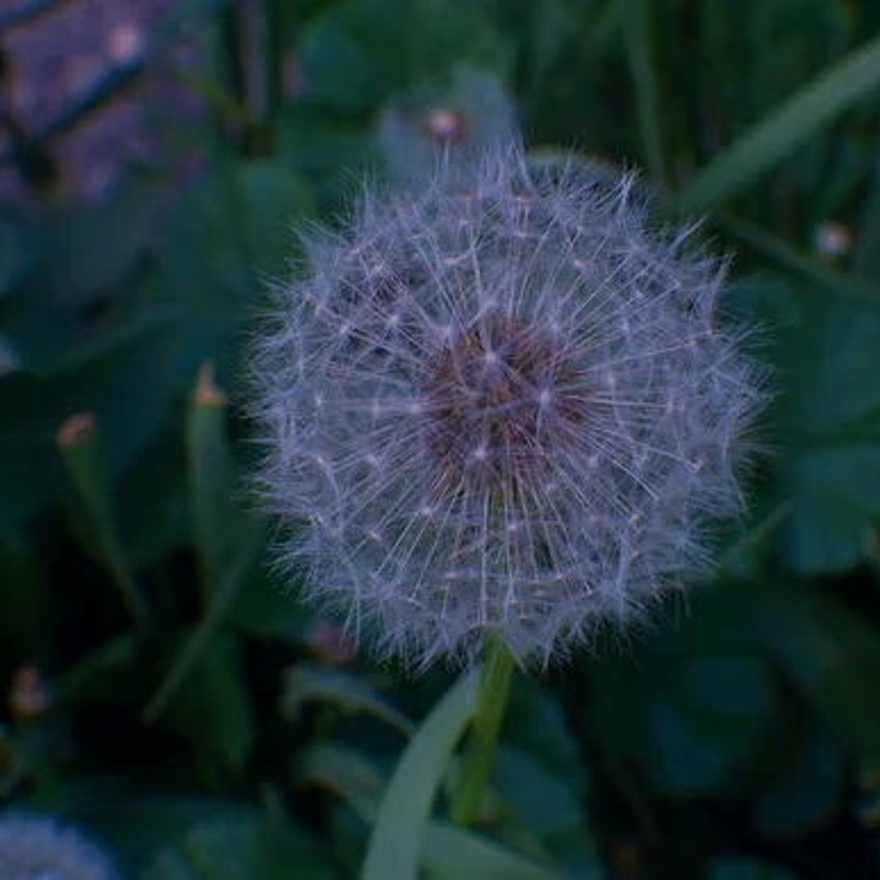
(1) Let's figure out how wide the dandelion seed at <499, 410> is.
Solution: The dandelion seed at <499, 410>: about 0.047 meters.
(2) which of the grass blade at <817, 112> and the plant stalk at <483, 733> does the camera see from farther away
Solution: I'd go with the grass blade.
